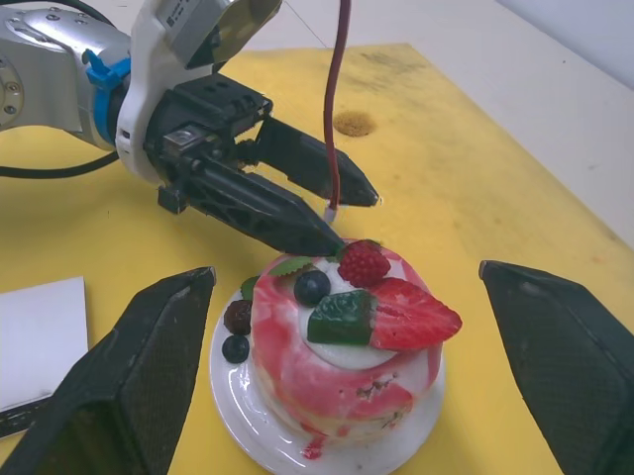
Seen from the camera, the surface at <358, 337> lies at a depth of 141 mm.
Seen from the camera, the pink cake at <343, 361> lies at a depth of 144 mm.
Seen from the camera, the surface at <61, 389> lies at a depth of 58 mm.
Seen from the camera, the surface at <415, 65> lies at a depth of 474 mm.
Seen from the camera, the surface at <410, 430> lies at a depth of 185 mm.
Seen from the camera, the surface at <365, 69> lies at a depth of 449 mm.
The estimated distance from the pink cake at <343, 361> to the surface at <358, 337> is 11 mm.
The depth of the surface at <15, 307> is 206 mm.
